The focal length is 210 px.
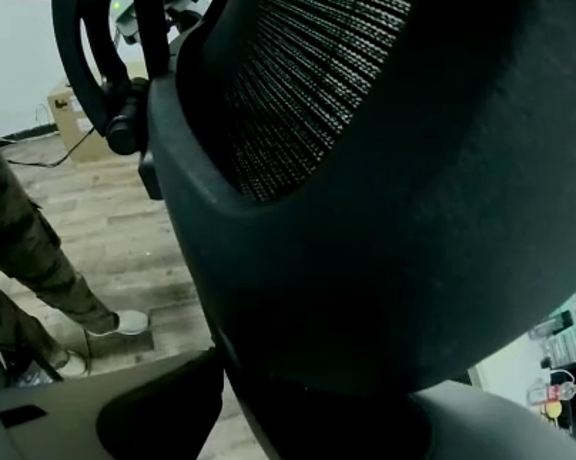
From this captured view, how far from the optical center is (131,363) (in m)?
0.69

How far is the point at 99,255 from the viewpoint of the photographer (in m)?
0.88

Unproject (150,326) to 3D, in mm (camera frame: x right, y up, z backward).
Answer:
(-621, -440, -806)

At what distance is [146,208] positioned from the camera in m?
1.11

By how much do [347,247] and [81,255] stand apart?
1.35 metres

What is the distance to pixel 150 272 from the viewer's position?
0.94 meters

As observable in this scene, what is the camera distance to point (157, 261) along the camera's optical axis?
0.98 metres

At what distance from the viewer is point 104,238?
93.6 cm

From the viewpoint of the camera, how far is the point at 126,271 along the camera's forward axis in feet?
2.94

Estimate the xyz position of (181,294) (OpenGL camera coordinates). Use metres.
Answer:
(-0.512, -0.310, -0.939)

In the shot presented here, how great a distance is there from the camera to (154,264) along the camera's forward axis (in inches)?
38.11

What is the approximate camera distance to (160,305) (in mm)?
874

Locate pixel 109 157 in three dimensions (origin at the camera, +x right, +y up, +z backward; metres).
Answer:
(-1.273, 0.553, -1.223)

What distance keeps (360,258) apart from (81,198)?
1.62 m
